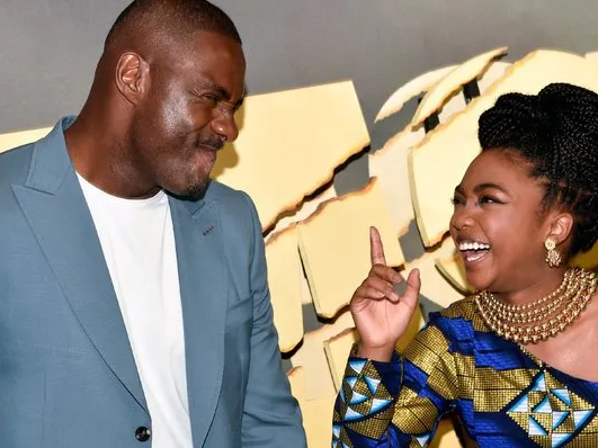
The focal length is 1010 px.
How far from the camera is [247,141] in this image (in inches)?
118

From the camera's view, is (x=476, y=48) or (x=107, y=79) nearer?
(x=107, y=79)

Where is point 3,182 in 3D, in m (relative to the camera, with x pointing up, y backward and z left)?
(0.09, -2.15, 0.62)

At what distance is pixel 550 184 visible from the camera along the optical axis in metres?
2.53

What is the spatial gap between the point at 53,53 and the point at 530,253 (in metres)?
1.41

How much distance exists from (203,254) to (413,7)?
1216mm

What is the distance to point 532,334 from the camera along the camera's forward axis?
2.59 metres

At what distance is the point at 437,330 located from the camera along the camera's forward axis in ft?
8.75

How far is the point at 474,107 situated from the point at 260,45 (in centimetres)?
73

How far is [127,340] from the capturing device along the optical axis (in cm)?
217

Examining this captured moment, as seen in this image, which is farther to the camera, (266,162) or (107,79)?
(266,162)

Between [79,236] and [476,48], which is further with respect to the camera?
[476,48]

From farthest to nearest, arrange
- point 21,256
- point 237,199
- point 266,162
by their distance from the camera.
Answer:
point 266,162 → point 237,199 → point 21,256

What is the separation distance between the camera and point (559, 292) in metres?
2.61

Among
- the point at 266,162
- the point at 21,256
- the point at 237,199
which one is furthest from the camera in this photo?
the point at 266,162

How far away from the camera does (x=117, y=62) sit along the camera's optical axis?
2.27 m

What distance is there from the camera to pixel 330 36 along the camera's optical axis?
307 centimetres

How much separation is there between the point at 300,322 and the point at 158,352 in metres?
0.83

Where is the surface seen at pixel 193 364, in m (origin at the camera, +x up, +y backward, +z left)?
(-0.32, -2.29, 0.24)

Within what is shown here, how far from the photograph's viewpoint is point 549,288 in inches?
103

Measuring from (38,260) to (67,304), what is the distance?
4.3 inches

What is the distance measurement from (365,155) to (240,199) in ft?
2.26

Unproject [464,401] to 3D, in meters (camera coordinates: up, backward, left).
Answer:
(-0.46, -2.62, -0.43)
